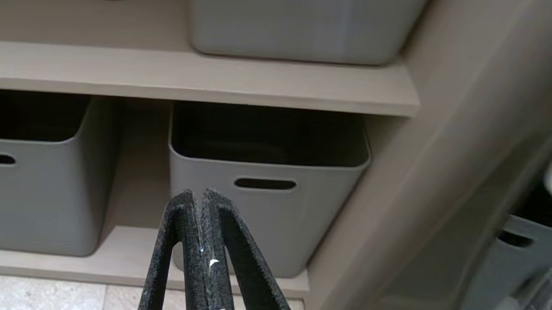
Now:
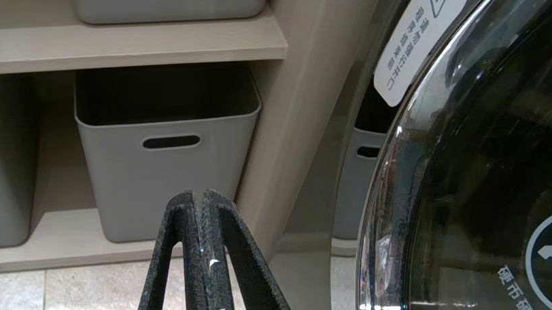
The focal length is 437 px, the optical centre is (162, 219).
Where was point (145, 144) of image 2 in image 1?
[236, 183]
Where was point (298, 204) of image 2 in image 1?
[401, 280]
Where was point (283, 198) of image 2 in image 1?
[377, 261]
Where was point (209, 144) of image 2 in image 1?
[303, 191]
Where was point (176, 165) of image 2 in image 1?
[263, 206]
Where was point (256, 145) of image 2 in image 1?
[355, 199]
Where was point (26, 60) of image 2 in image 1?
[131, 85]
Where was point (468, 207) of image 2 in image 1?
out of view
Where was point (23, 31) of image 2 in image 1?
[132, 53]
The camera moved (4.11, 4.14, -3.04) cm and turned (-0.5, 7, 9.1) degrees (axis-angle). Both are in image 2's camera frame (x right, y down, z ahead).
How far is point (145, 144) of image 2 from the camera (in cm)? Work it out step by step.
Same point in image 1: (236, 183)
Lens distortion: small
With the camera's turn undone = (236, 183) rotated by (0.5, -7, -9.1) degrees = (175, 173)
Parallax in x = 175 - 145 = 30 px
Pixels from centre = 175 - 162 = 13 px
Depth = (focal length * move right - pixels from centre * move ahead) / parallax = (437 * 4.11 - 13 * (-3.04)) / 30 = (1796.07 - (-39.52)) / 30 = 1835.59 / 30 = 61.2 cm
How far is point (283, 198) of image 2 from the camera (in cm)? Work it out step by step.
Same point in image 1: (377, 261)
Lens distortion: small
With the camera's turn undone = (377, 261) rotated by (0.5, -7, -9.1) degrees = (318, 226)
Parallax in x = 318 - 283 = 35 px
Pixels from centre = 318 - 162 = 156 px
Depth = (focal length * move right - pixels from centre * move ahead) / parallax = (437 * 4.11 - 156 * (-3.04)) / 35 = (1796.07 - (-474.24)) / 35 = 2270.31 / 35 = 64.9 cm
